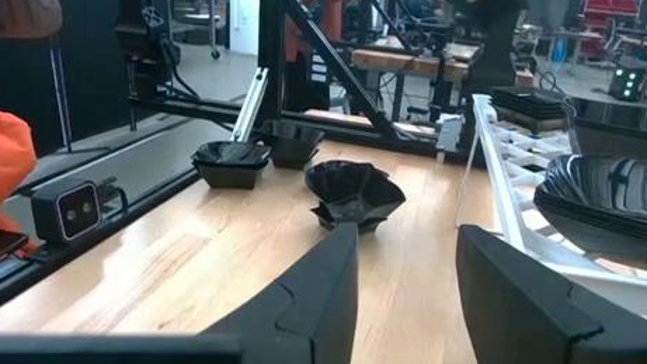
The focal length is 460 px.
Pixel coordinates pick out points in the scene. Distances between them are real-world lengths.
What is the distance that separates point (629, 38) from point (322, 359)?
489.9 centimetres

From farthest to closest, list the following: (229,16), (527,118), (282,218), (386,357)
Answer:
(229,16) > (282,218) > (527,118) > (386,357)

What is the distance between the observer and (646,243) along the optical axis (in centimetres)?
16.2

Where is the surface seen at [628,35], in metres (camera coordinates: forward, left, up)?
(3.868, -2.772, 1.331)

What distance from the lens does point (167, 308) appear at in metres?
0.367

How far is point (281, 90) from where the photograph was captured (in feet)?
2.647

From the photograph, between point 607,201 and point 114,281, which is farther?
point 114,281

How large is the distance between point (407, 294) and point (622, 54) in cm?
457.2

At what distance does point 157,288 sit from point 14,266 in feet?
0.424

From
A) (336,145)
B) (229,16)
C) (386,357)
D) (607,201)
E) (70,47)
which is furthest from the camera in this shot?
(229,16)

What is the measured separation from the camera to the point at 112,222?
47.5cm

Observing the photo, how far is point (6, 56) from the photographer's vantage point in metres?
2.239

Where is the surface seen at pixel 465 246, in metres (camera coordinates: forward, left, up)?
(0.096, -0.031, -0.014)

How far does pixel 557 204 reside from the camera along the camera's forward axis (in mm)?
182

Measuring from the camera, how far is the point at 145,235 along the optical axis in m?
0.468

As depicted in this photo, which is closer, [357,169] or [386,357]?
[386,357]

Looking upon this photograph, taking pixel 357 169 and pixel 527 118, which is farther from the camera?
pixel 357 169

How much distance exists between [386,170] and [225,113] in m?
0.350

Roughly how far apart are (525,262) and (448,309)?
324 millimetres

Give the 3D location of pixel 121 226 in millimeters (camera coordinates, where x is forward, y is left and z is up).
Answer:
(483, 204, -46)

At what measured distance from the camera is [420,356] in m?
0.330

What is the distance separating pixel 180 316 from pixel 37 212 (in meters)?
0.170

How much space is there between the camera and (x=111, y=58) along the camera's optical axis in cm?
283.8
